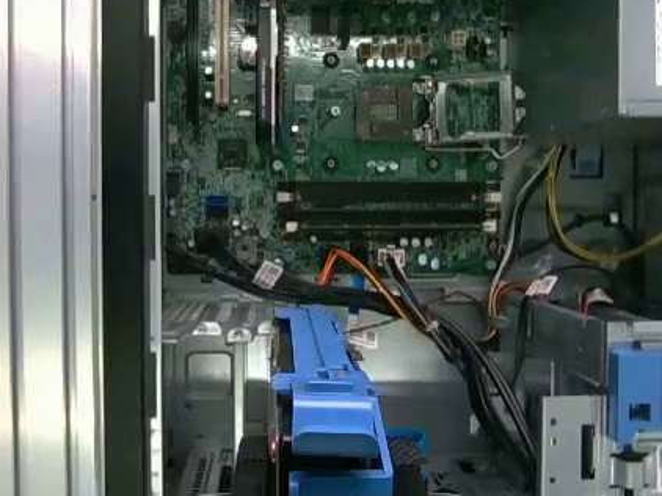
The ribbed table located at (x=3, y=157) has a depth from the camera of 44.6 centimeters.
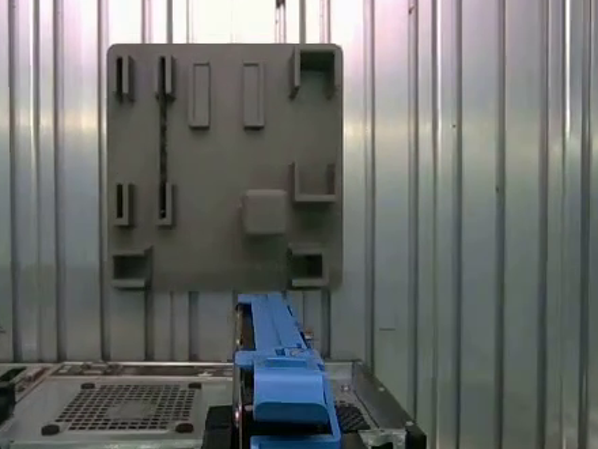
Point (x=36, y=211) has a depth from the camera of 46.6 centimeters.
